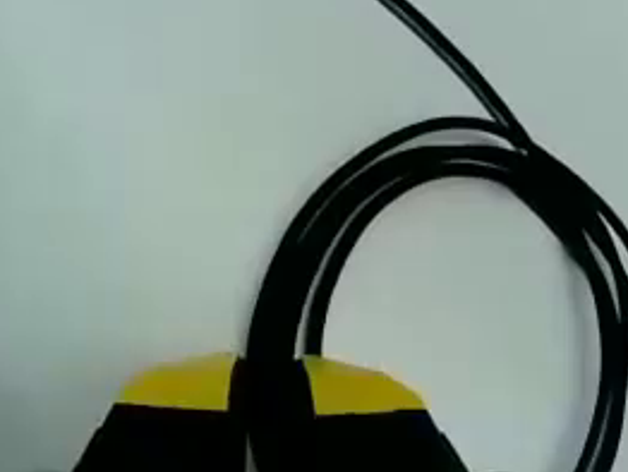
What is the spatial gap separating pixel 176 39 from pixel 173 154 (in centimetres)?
4.2

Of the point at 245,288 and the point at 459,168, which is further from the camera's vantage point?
the point at 459,168

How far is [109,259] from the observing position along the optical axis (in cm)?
12.8

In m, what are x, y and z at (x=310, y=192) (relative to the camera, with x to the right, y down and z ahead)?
(-0.001, -0.013, 0.151)

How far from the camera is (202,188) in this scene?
0.463 feet

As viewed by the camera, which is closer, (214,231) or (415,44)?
(214,231)

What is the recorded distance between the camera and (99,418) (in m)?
0.117

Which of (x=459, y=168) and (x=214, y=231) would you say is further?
(x=459, y=168)

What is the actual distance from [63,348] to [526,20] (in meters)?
0.227

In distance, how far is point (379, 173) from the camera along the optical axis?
0.513 feet

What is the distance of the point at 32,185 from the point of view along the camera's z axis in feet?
0.414

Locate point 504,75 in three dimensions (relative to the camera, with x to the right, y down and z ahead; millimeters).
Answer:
(79, -63, 190)

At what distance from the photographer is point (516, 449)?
0.148 meters

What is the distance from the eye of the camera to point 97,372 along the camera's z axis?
120 millimetres

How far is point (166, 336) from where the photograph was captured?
128 millimetres

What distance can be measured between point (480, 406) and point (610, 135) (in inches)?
5.42

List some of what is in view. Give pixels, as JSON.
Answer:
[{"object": "black Type-C cable", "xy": [480, 159]}]

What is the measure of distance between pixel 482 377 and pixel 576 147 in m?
0.106
